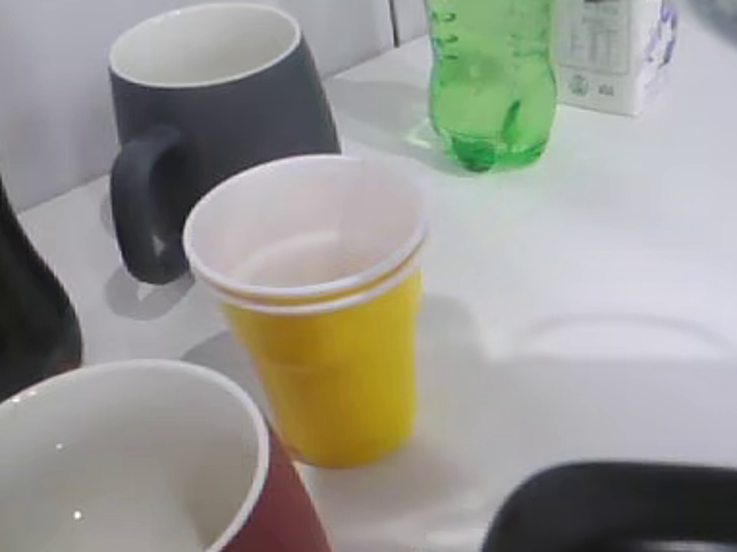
To get to the yellow paper cup in this view, which way must the bright green soda bottle slide, left or right?
left
To get the yellow paper cup to the dark-grey mug, which way does it have to go in the frame: down or up?
up
To get the white carton @ column 622, row 31 over to the yellow paper cup, would it have to move closer to the camera or farther from the camera?
closer
What horizontal direction, left or right, takes the dark-grey mug to the white carton @ column 622, row 31 in this picture?
right
Is the bright green soda bottle supposed to come closer to the camera or go farther from the camera to get to the yellow paper cup?
closer
Answer down or up: on screen, which way is the white carton @ column 622, row 31 from the yellow paper cup?
up
